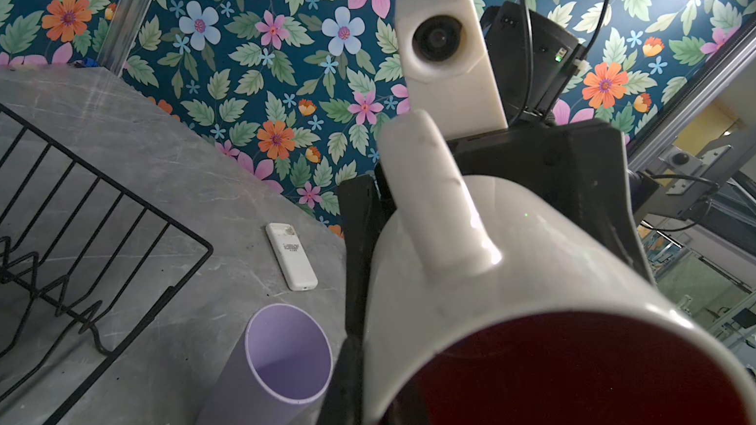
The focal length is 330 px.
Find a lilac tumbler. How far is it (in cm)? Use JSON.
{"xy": [278, 367], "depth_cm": 33.7}
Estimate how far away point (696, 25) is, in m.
0.63
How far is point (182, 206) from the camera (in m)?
0.51
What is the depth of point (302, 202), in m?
0.79
